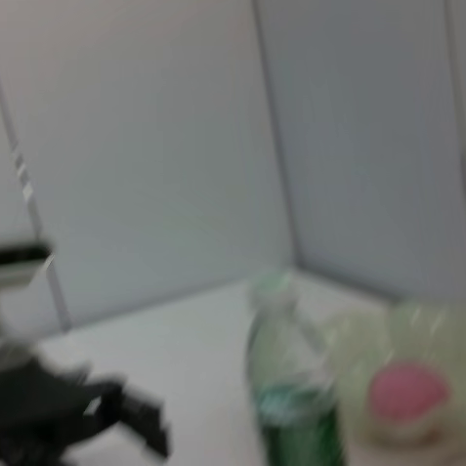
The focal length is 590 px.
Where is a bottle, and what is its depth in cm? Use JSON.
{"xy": [290, 378], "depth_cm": 39.5}
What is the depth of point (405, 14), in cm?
63.4
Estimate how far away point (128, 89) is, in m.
0.871
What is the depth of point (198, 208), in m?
0.940
